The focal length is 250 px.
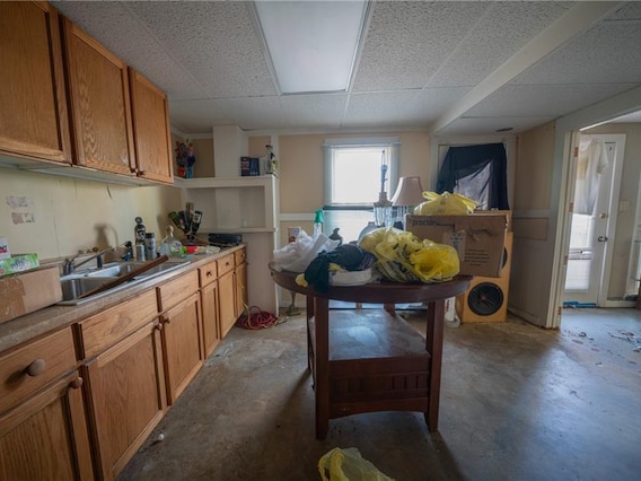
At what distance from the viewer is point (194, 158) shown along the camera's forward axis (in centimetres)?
290

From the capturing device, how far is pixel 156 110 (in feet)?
6.14

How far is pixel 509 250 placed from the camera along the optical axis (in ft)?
9.28

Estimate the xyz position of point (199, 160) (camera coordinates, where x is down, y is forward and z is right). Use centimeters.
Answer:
(-99, 304, -151)

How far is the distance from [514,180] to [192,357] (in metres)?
3.84

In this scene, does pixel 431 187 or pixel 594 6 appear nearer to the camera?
pixel 594 6

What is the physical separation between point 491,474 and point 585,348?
189cm

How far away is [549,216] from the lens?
2.70 meters

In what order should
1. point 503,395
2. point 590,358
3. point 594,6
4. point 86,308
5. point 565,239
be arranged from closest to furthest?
point 86,308
point 594,6
point 503,395
point 590,358
point 565,239

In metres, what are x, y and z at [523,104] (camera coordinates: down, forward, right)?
(-1.16, 2.23, 1.72)

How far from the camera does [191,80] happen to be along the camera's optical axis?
1.84m

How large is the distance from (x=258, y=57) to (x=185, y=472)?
2361 millimetres

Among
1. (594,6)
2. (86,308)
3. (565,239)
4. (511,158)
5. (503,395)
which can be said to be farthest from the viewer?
(511,158)

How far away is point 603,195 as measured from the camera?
3141 millimetres

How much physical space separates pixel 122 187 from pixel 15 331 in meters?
1.62

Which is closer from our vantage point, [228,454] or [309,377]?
[228,454]

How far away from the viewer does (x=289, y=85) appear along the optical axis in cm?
202

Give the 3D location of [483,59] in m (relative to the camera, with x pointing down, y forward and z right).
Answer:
(-1.22, 1.74, 1.09)

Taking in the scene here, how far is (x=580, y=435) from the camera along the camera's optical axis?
4.79ft

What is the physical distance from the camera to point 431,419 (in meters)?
1.46

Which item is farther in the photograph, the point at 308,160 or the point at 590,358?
the point at 308,160

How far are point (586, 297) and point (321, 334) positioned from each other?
3.82 m

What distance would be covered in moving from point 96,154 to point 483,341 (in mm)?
3330
